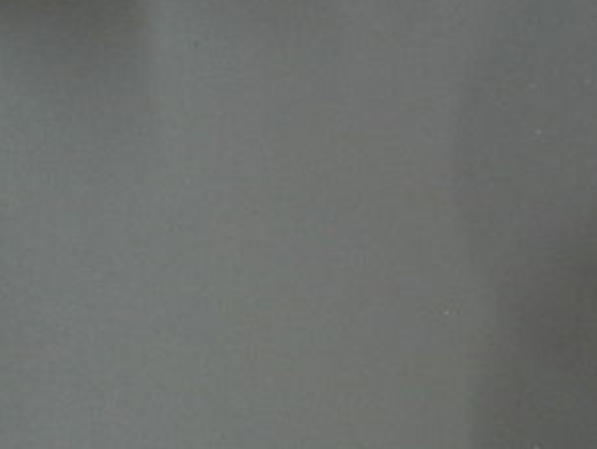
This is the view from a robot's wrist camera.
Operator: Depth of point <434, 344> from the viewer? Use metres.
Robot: 0.380 meters
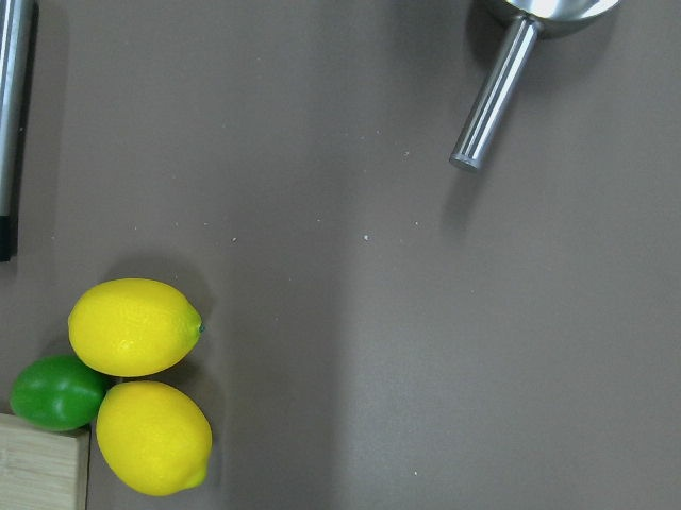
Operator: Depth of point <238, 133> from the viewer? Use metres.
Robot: 0.360 meters
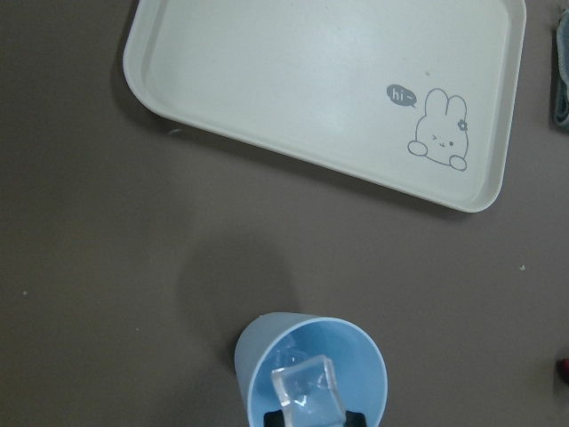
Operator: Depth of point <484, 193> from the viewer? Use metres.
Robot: 0.350 meters
